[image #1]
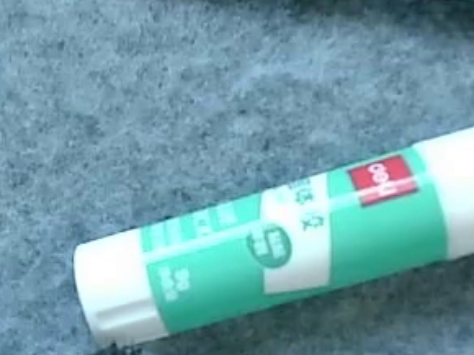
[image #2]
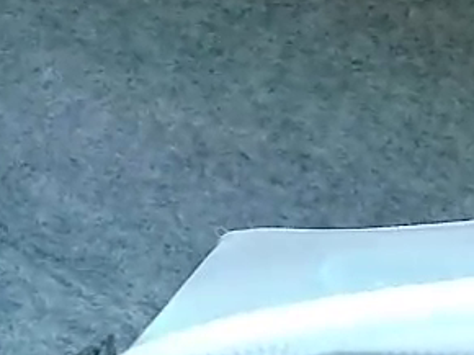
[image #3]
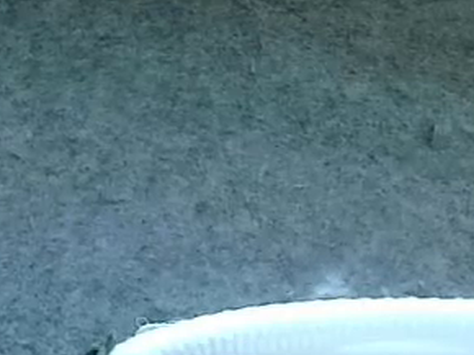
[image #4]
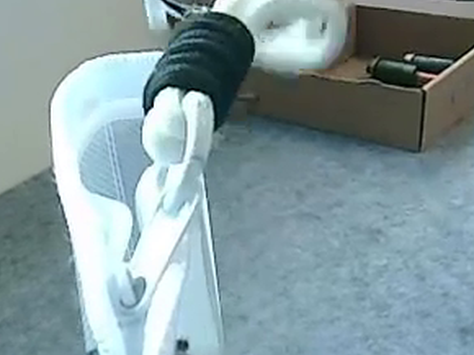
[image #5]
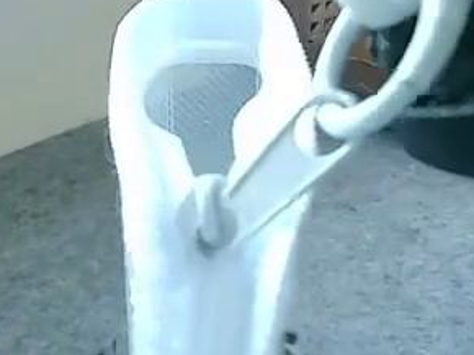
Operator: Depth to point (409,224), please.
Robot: 0.533 m
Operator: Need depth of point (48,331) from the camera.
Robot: 0.402 m
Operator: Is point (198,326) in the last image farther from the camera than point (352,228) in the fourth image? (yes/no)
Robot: No
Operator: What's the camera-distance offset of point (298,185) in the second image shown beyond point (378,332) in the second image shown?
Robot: 0.233 m
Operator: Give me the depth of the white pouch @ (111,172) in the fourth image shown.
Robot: 0.186 m
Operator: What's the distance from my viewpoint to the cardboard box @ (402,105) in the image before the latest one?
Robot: 0.645 m
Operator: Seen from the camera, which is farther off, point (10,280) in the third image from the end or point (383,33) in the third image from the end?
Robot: Point (383,33) in the third image from the end
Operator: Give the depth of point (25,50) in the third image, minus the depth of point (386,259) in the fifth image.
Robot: -0.171 m
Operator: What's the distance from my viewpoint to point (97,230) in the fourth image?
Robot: 0.152 m
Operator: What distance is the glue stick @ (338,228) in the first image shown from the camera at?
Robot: 0.139 m
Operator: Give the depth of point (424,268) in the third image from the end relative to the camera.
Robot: 0.320 m
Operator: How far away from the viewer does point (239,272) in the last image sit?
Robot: 0.122 m
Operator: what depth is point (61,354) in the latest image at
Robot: 0.385 m
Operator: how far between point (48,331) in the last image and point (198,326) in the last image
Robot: 0.311 m
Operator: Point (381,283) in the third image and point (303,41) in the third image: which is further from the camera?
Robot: Point (303,41) in the third image
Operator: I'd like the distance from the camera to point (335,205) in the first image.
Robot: 0.140 m
